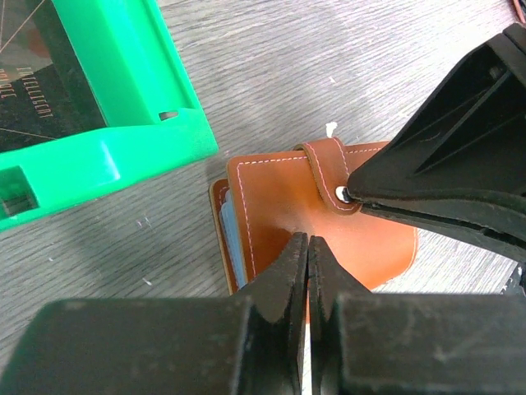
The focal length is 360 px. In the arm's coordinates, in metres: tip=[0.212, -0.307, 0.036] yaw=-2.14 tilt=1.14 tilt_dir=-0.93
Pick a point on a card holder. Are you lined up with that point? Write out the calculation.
Card holder: pixel (274, 201)
Spot straight below the gripper: (306, 242)
Offset right in the picture ≈ -0.015 m
Offset up in the picture ≈ 0.016 m
Picture right, in the arm's axes = (cos(yaw), sin(yaw)) = (cos(-2.14), sin(-2.14)) = (-0.539, -0.842)
Picture up, in the arm's axes = (-sin(yaw), cos(yaw)) = (0.842, -0.539)
Move = offset right × picture right + offset up × picture up = -0.015 × (-0.539, -0.842) + 0.016 × (0.842, -0.539) = (0.022, 0.004) m
Target = tip + move = (0.212, -0.307) + (0.022, 0.004) = (0.234, -0.303) m
Length of the move = √(0.022² + 0.004²) = 0.022 m
Lined up (within 0.02 m)? 0.022 ≥ 0.02, so no
